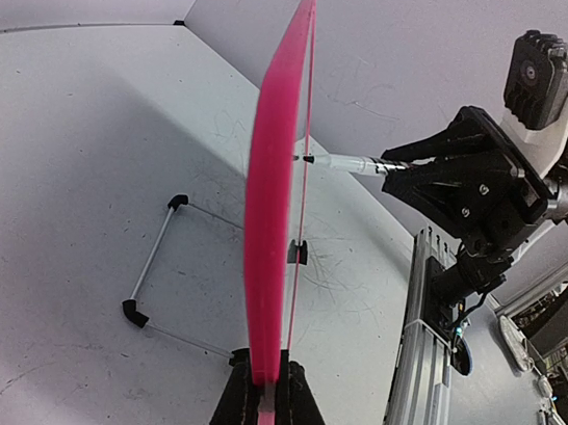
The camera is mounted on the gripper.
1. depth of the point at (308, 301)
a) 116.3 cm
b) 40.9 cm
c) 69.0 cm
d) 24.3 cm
b)
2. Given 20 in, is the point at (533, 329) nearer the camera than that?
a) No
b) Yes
a)
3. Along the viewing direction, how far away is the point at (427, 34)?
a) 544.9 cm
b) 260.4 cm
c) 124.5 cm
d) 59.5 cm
d)
